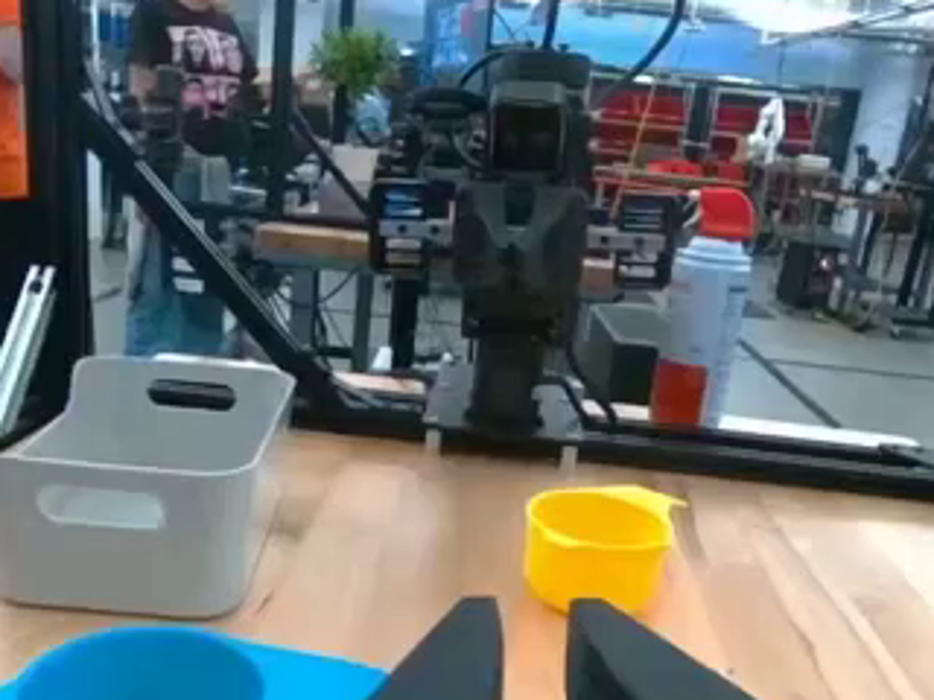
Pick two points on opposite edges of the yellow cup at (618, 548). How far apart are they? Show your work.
Physical span ≈ 7.4 cm
Endpoints: (528, 545), (668, 551)
Span in the image = √((668 - 528)² + (551 - 545)²) = 140 px
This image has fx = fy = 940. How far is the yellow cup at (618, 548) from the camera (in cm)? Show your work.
Distance from the camera = focal length · physical span / span in the image = 940 · 7.4 / 140 = 49.7 cm
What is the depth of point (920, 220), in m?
4.609
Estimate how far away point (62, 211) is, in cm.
69.6
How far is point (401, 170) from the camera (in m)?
0.615
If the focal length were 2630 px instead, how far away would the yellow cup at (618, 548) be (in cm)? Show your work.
Distance from the camera = focal length · physical span / span in the image = 2630 · 7.4 / 140 = 139.0 cm
